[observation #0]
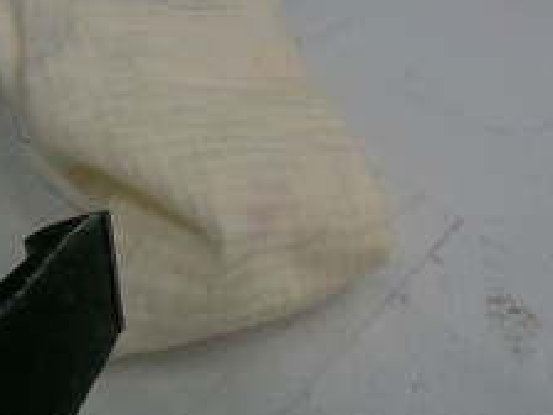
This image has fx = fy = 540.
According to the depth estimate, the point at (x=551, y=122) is 25.5 cm from the camera.
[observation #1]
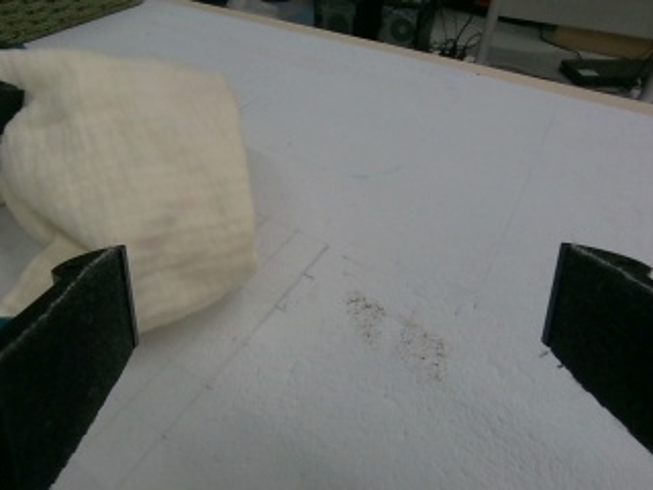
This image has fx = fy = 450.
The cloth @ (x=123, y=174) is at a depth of 17.4 cm.
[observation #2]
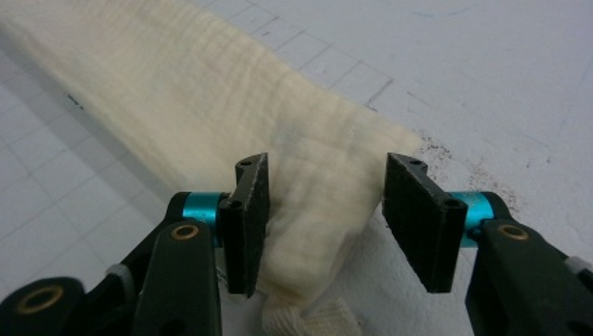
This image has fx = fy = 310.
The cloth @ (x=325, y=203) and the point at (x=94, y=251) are 8.0 cm apart.
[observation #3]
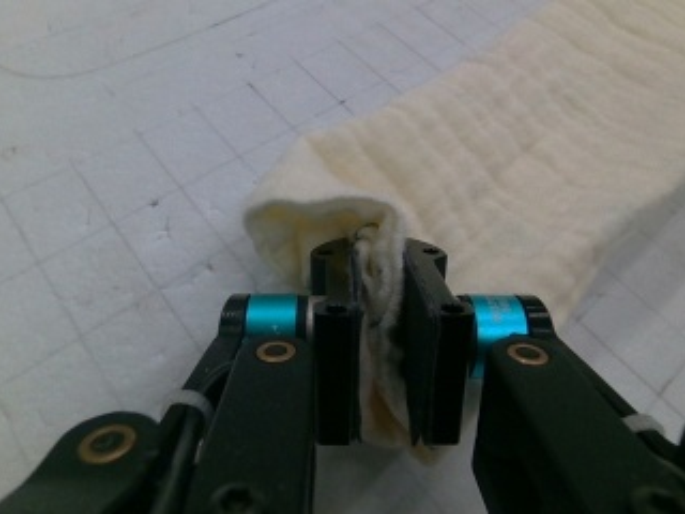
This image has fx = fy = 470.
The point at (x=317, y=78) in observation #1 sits 38.0 cm from the camera.
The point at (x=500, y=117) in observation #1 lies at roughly 34.4 cm from the camera.
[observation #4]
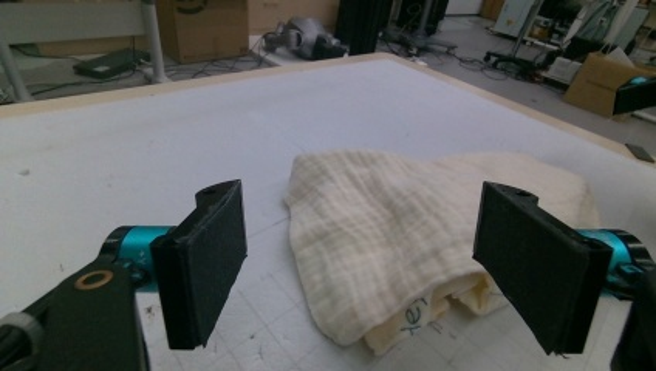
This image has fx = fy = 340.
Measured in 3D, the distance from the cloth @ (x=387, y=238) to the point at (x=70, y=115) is 30.5 cm.
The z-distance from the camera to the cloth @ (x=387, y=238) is 18.0 cm.
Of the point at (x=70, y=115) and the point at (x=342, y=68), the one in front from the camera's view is the point at (x=70, y=115).
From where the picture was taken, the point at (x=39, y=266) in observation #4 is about 17.6 cm away.
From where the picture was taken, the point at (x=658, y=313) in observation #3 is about 12.7 cm away.
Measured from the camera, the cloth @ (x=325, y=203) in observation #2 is 9.4 cm away.
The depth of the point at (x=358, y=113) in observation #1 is 33.9 cm.
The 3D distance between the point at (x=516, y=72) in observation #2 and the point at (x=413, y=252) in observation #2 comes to 14.0 cm.
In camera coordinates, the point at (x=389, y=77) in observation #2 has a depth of 15.4 cm.
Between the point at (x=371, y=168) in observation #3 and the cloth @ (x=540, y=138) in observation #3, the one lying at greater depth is the cloth @ (x=540, y=138) in observation #3.
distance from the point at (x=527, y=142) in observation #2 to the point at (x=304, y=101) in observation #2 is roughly 10.3 cm
